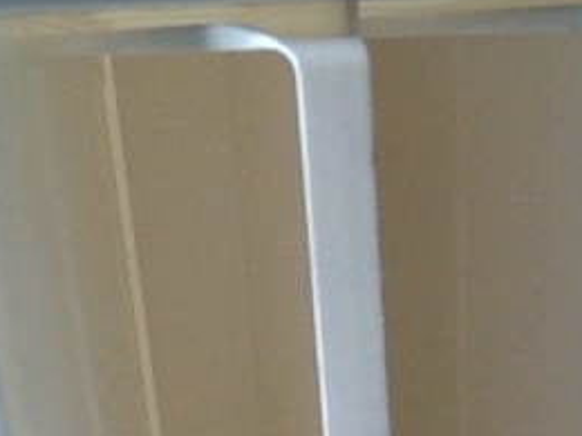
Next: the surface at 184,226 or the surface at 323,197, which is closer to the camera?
the surface at 323,197
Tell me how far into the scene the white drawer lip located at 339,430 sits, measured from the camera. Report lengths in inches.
5.8 in
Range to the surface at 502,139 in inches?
8.2 in
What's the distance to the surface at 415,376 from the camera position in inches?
9.7 in
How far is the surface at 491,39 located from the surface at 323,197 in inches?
3.3 in
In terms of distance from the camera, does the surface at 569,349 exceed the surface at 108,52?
yes
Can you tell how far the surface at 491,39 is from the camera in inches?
7.9 in
